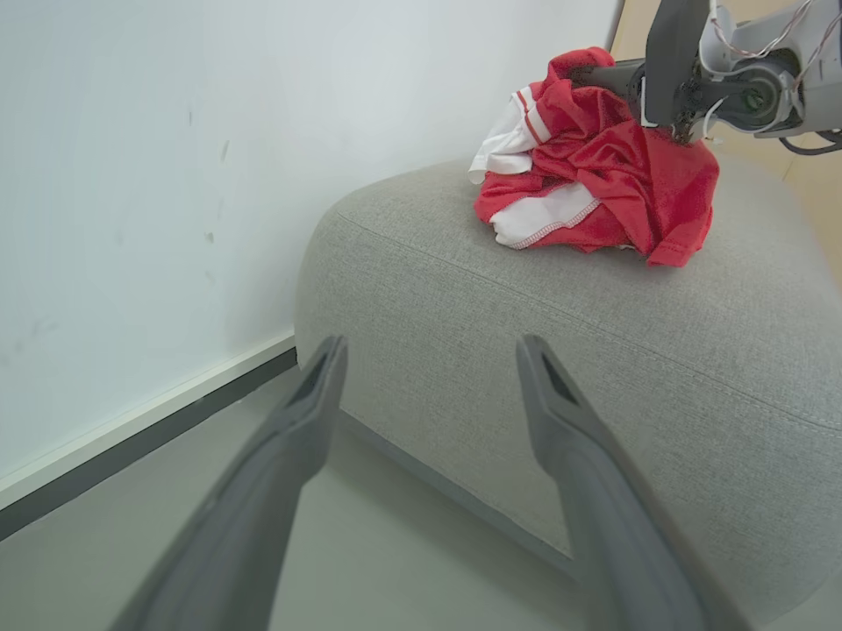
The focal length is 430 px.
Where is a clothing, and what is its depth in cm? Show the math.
Location: (611, 176)
Edges: (508, 105), (679, 266)
Apparent span = sqrt((679 - 508)^2 + (266 - 105)^2) = 235 px
True span: about 20.4 cm
Depth = focal length * true span / apparent span = 430 * 20.4 / 235 = 37.3 cm
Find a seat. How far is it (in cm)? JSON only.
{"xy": [701, 332], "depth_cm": 32.2}
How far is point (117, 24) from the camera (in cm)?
32.7
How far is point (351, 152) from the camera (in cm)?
61.7
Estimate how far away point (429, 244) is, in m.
0.392
